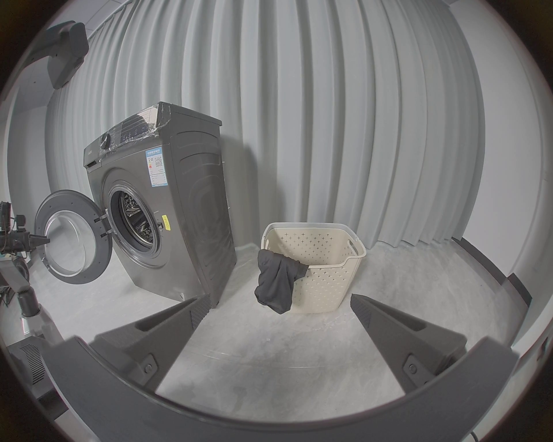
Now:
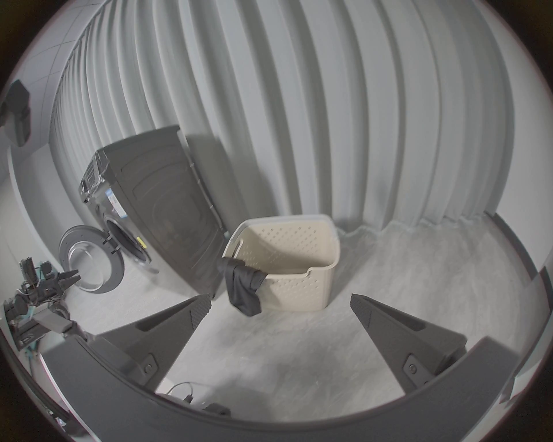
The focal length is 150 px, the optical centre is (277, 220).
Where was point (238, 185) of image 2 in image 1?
[257, 193]
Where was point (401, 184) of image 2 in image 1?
[388, 211]
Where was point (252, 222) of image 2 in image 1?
[278, 225]
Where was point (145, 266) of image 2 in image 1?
[141, 259]
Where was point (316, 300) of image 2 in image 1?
[336, 297]
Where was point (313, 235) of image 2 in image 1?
[329, 242]
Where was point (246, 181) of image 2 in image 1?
[265, 190]
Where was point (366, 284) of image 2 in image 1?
[366, 288]
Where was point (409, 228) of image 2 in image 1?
[391, 248]
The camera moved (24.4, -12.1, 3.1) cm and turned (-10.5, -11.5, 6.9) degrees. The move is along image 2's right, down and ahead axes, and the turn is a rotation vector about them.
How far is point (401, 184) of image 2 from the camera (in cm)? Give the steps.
Match in image 1: (388, 211)
Lens distortion: too large to triangulate
Depth by eye ≈ 70.5 cm
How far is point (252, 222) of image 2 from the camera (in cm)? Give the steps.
Match in image 1: (278, 225)
Lens distortion: small
With the camera's turn undone = (278, 225) rotated by (10.5, 11.5, -6.9) degrees = (308, 195)
Shift in x = 308 - 252 = 56 px
Pixels from centre = 308 - 277 = 31 px
Depth = (focal length × move right - pixels from centre × move ahead) / shift = (150 × 24.4 - 31 × 3.1) / 56 = (3660 - 96.1) / 56 = 3563.9 / 56 = 63.6 cm
